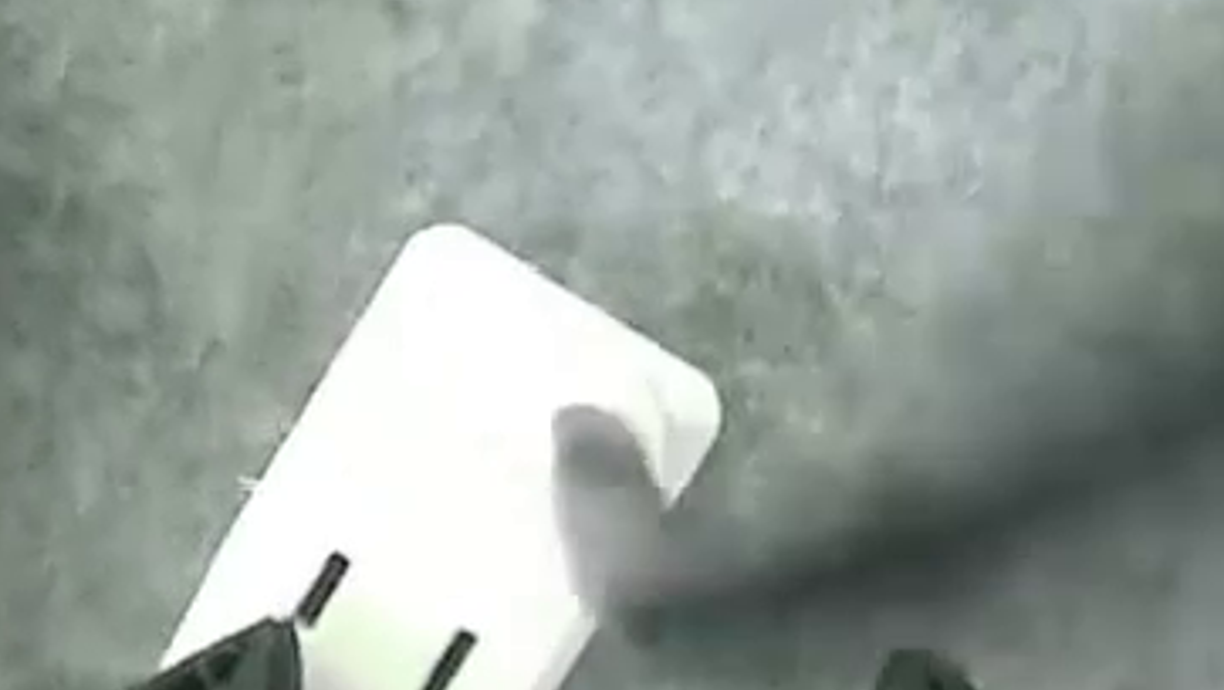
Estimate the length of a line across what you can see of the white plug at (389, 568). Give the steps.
Physical size ≈ 3.3 cm
Opposite edges: (258, 486), (562, 676)
Size in pixels = √((562 - 258)² + (676 - 486)²) = 358 px
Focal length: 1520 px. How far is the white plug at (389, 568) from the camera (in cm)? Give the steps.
Depth = focal length · physical size / size in pixels = 1520 · 3.3 / 358 = 14.0 cm
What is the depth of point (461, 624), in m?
0.140
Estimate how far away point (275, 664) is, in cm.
11.8
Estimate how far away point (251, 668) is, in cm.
11.6
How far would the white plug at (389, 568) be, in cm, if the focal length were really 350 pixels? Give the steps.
Depth = focal length · physical size / size in pixels = 350 · 3.3 / 358 = 3.2 cm
